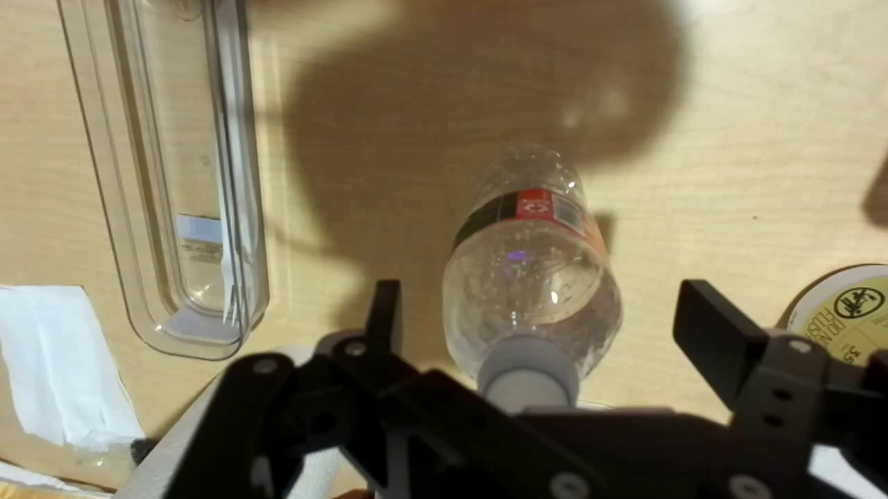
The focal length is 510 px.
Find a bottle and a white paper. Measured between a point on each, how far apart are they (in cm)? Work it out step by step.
Bottle: pixel (531, 293), depth: about 16.5 cm
White paper: pixel (72, 404), depth: about 46.1 cm
Difference in the image plane: about 38.7 cm
Depth difference = 46.1 - 16.5 = 29.6 cm
Total distance = sqrt(difference in the image plane^2 + depth difference^2) = sqrt(38.7^2 + 29.6^2) = 48.7 cm
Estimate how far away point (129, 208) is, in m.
0.373
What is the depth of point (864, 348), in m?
0.319
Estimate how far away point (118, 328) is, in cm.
42.2
